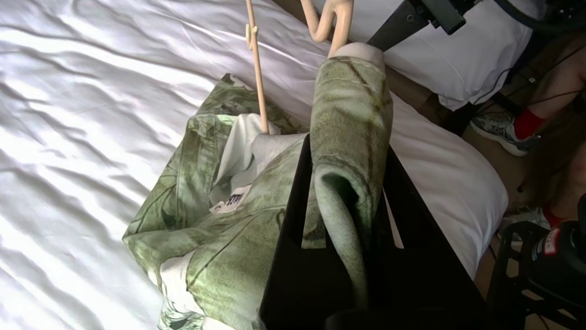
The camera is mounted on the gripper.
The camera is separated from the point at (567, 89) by 1211 millimeters.
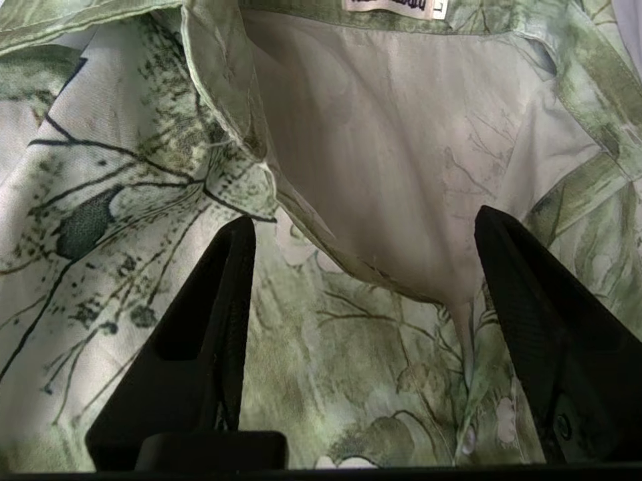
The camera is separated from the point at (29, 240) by 111 millimeters.
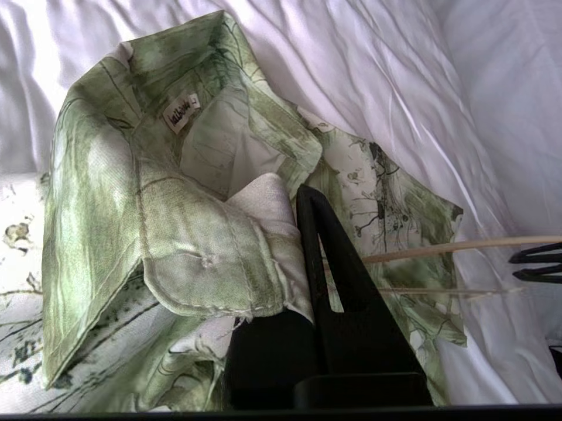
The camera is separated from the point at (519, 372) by 483 millimeters.
